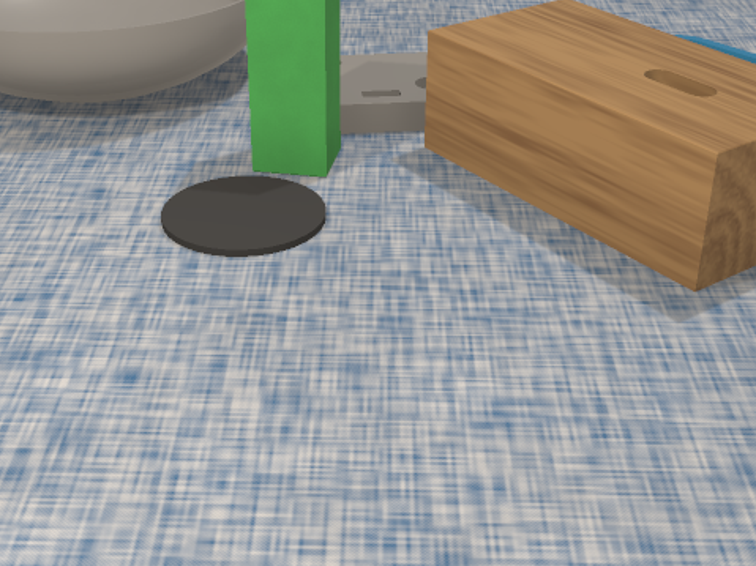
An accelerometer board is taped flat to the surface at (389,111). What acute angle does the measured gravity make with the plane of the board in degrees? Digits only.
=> 1
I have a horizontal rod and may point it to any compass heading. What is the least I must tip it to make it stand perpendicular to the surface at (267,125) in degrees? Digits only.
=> 0
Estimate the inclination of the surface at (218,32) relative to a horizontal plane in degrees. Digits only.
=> 79
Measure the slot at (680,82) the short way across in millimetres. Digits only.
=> 17
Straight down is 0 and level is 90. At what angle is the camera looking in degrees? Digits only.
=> 60
